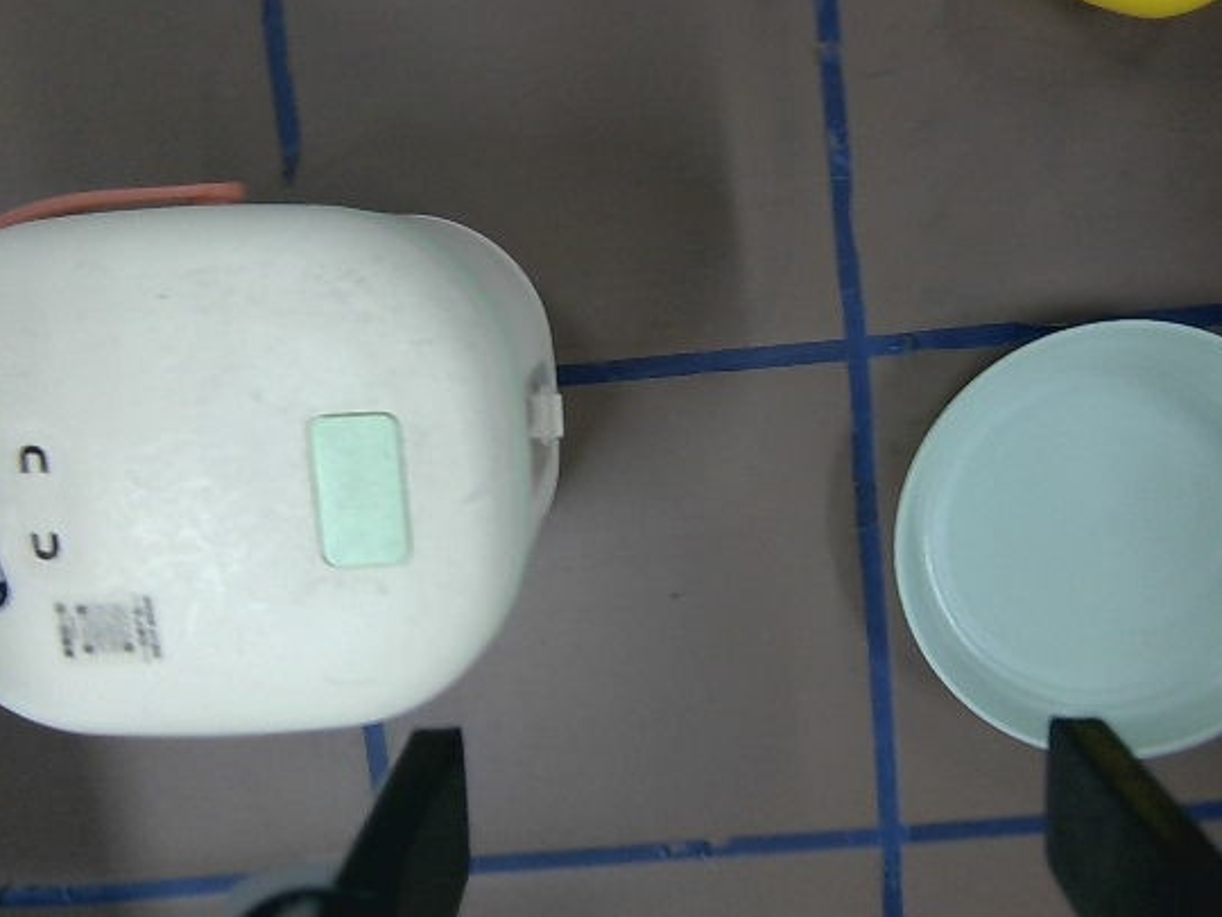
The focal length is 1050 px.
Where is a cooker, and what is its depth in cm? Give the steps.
Pixel: (241, 467)
Endpoints: (254, 204), (254, 732)
Span in the image = 732 - 204 = 528 px
Real span ≈ 16.1 cm
Distance from the camera = focal length × real span / span in the image = 1050 × 16.1 / 528 = 32.0 cm
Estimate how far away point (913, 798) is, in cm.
50.9
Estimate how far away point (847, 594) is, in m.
0.495
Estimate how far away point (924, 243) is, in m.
0.469
